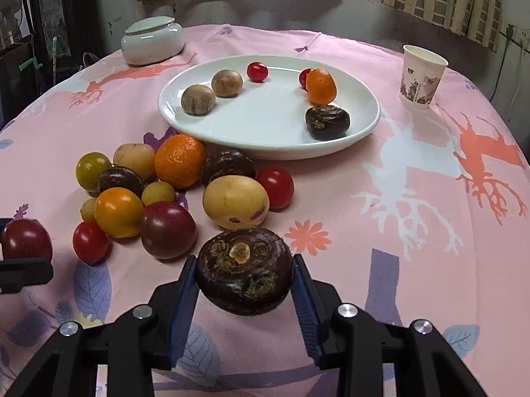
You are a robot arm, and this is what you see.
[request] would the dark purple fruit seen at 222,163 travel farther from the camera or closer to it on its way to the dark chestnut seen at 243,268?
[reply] closer
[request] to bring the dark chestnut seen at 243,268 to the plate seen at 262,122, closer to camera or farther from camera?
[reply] farther
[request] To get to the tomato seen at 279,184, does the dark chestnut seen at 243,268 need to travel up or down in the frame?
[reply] up
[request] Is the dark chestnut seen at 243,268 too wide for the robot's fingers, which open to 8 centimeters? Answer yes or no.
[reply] no
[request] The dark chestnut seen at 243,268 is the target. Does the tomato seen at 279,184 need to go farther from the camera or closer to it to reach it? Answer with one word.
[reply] closer
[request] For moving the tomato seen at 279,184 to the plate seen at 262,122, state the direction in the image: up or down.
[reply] up
